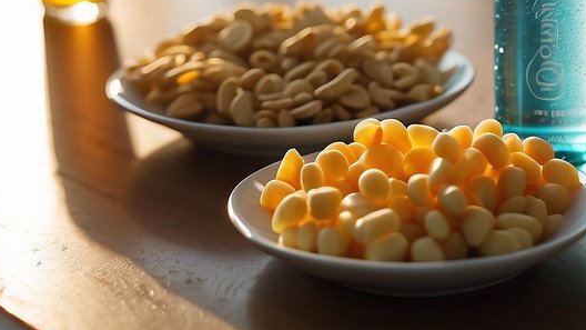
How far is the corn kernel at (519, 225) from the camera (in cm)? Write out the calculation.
Edge pixels: (497, 215), (541, 237)
True span ≈ 2.5 cm
Span in the image = √((541 - 497)² + (237 - 215)²) = 49 px
Focal length ≈ 1240 px
Distance = focal length × true span / span in the image = 1240 × 2.5 / 49 = 63.3 cm
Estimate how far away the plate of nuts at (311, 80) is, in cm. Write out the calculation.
Edge pixels: (107, 80), (474, 78)
True span ≈ 26.2 cm
Span in the image = √((474 - 107)² + (80 - 78)²) = 367 px
Distance = focal length × true span / span in the image = 1240 × 26.2 / 367 = 88.5 cm
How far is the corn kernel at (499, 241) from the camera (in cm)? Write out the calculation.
Edge pixels: (480, 247), (519, 242)
True span ≈ 1.9 cm
Span in the image = √((519 - 480)² + (247 - 242)²) = 39 px
Distance = focal length × true span / span in the image = 1240 × 1.9 / 39 = 60.4 cm
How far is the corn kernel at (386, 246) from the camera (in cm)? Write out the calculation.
Edge pixels: (365, 246), (408, 246)
True span ≈ 2.1 cm
Span in the image = 408 - 365 = 43 px
Distance = focal length × true span / span in the image = 1240 × 2.1 / 43 = 60.6 cm
